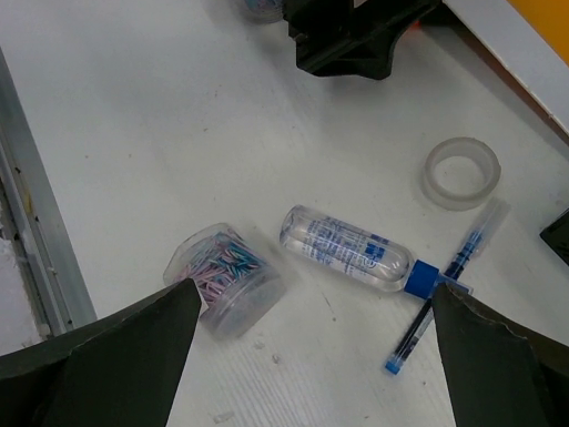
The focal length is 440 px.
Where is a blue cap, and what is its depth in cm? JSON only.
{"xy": [423, 280], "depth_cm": 27.4}
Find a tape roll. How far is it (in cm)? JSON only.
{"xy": [464, 146], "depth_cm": 31.2}
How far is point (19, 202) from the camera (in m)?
0.36
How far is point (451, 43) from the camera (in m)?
0.35
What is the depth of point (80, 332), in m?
0.10
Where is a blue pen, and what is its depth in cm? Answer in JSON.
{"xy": [496, 210], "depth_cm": 30.8}
